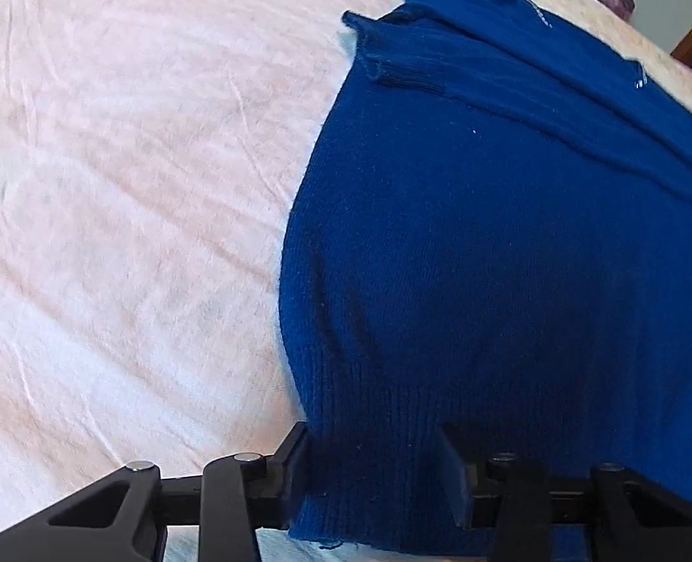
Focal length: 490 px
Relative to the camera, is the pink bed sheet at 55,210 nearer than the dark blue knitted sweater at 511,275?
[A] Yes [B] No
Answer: A
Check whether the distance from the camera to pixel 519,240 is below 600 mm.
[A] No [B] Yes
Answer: B
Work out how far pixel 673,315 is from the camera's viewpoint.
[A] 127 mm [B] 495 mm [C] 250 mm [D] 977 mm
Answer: C
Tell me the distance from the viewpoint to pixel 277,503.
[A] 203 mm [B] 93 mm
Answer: B
